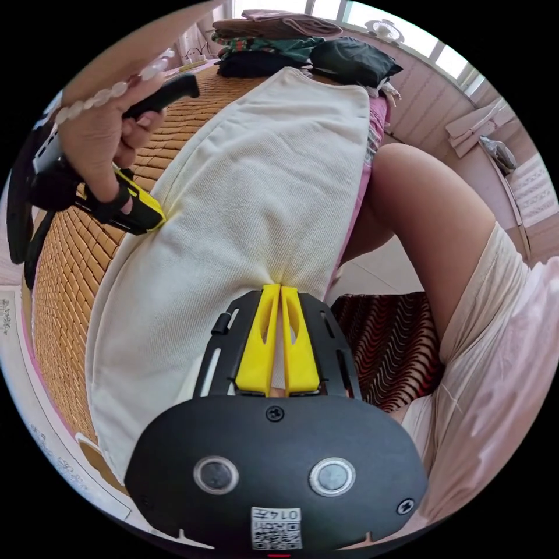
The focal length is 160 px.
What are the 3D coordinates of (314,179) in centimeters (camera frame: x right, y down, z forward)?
(4.3, -14.0, 18.9)

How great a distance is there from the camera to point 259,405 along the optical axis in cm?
4.7

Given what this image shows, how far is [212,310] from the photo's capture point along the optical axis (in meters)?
0.165

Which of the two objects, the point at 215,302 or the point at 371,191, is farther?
the point at 371,191

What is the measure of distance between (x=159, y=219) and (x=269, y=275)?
16.6 cm

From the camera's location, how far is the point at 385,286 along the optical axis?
836mm

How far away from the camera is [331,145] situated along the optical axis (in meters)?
0.196

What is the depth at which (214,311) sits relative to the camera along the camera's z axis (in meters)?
0.165

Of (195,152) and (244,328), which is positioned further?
(195,152)

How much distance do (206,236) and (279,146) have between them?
167 mm

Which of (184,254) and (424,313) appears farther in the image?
(424,313)

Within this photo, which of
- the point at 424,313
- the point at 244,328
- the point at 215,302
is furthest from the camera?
the point at 424,313

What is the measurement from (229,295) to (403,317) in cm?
35.0

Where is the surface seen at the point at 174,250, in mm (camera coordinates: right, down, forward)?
(-128, -40, 170)

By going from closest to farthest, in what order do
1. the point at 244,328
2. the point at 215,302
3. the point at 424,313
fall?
the point at 244,328 < the point at 215,302 < the point at 424,313

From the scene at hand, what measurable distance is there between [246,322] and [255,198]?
0.155m

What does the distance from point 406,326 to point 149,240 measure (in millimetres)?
479

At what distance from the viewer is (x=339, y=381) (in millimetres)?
61

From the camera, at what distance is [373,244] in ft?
1.535

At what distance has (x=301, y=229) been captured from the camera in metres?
0.182

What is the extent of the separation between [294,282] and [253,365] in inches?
4.65

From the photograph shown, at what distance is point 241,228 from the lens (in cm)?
17.5

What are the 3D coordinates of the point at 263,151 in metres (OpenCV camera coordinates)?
(-0.026, -0.187, 0.185)
